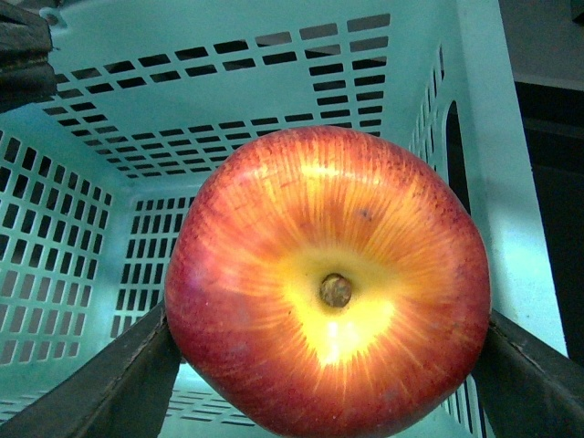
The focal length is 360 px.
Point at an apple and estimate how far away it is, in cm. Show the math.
Position in the image: (334, 283)
Edge pixels: (215, 171), (442, 399)
Apparent span = √((442 - 215)² + (399 - 171)²) = 322 px
Real span ≈ 6.8 cm
Distance from the camera = focal length · real span / apparent span = 360 · 6.8 / 322 = 7.6 cm
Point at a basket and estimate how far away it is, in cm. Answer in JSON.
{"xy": [512, 229], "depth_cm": 12.1}
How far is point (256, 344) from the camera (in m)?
0.07
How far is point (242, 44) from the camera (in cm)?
24.9
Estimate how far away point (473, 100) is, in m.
0.14
